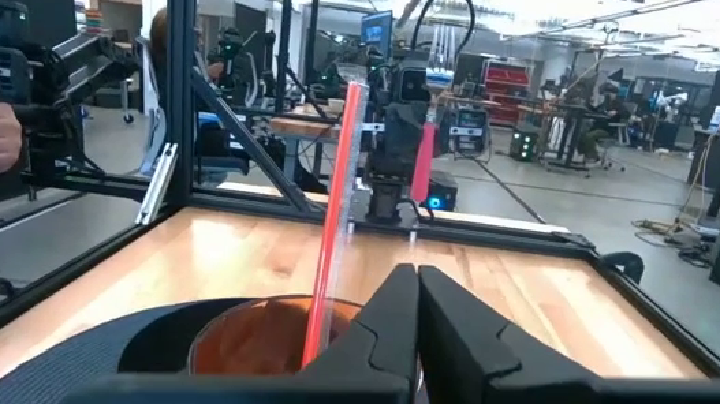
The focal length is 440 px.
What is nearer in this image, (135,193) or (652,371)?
(652,371)

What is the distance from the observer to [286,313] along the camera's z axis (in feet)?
0.69

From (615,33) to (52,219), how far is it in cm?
518.7

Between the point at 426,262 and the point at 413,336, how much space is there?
64.6 centimetres

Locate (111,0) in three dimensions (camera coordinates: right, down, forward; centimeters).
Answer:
(-226.0, -183.0, 412.9)

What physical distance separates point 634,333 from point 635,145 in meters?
5.14

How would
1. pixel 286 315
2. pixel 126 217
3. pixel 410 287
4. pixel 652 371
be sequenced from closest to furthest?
pixel 410 287 < pixel 286 315 < pixel 652 371 < pixel 126 217

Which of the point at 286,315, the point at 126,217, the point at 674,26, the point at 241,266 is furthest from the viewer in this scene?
the point at 674,26

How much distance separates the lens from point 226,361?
0.624 ft

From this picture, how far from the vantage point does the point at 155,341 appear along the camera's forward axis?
401 millimetres

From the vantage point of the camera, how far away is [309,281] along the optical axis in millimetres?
588

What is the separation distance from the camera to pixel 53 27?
2597 mm

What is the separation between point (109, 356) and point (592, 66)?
5.31m

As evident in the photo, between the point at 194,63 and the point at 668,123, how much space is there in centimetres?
547.1

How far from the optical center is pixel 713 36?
4.52 metres

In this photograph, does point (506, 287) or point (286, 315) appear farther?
point (506, 287)

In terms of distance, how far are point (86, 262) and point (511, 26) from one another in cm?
484.1

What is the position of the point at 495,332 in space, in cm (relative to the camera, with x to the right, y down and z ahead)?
(2.1, 2.0, 6.8)

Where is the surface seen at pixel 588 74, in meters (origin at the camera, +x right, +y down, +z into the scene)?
(2.429, -1.356, 4.726)

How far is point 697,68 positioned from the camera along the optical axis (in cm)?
462.9

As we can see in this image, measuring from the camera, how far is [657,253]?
339.2cm

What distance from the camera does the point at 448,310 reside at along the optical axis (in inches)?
3.03

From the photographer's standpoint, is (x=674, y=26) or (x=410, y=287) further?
(x=674, y=26)
